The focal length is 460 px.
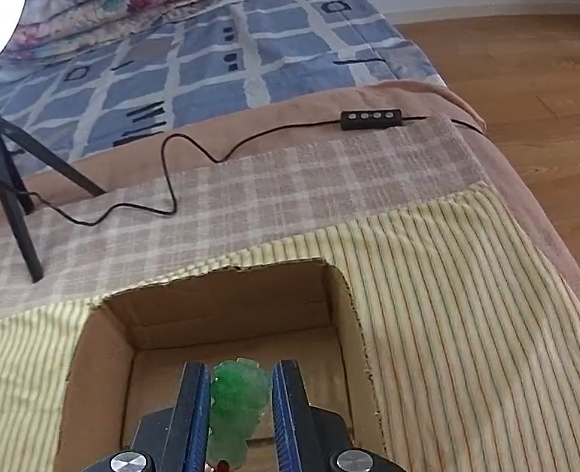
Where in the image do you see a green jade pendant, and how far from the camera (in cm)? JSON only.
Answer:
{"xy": [239, 406], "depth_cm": 11.8}

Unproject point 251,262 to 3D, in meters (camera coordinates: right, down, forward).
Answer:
(-0.032, 0.021, 0.378)

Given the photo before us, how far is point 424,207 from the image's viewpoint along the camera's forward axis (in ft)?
1.244

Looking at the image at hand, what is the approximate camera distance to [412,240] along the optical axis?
0.359 meters

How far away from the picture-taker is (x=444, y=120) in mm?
462

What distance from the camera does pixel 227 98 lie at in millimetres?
641

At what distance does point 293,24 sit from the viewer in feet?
2.778

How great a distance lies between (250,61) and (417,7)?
108.2 cm

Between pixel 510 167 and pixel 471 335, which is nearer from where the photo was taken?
pixel 471 335

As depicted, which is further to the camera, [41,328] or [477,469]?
[41,328]

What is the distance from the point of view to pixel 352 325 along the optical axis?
0.252 m

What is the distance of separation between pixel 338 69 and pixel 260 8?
17.70 inches

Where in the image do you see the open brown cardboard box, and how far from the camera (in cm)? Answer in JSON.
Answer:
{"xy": [346, 312], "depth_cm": 26.6}

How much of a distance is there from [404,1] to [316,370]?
1576mm

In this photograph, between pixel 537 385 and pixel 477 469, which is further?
pixel 537 385

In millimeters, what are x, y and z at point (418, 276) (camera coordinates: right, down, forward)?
(97, 29, 335)

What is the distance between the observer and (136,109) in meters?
0.683

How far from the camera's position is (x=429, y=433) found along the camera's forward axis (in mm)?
251

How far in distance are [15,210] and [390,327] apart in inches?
14.67
